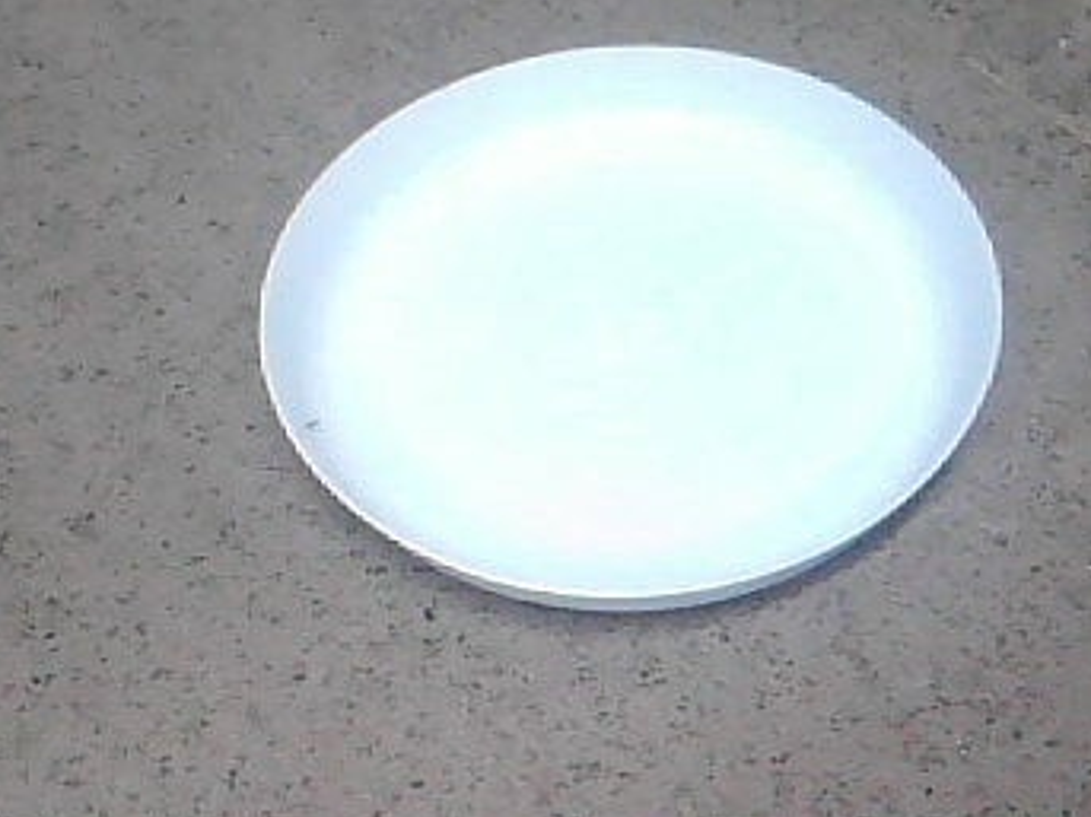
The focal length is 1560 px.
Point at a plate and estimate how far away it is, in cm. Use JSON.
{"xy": [631, 322], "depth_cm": 40.5}
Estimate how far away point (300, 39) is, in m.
0.480
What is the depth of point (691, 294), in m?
0.409
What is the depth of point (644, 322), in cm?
40.5
